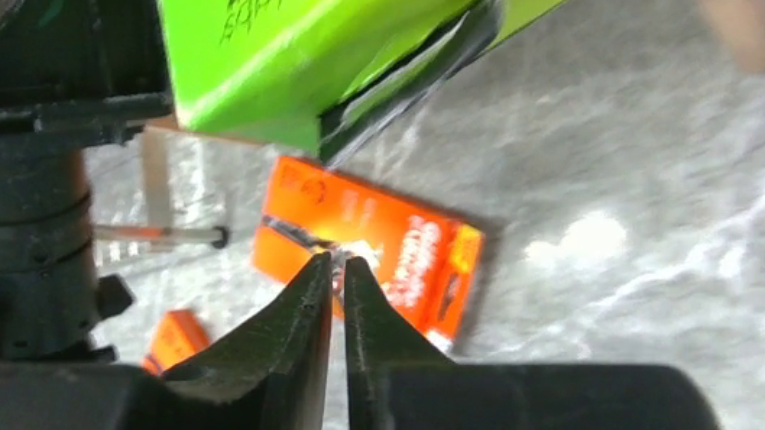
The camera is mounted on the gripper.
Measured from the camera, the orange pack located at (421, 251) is 38 centimetres away.
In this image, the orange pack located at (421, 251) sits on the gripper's right.
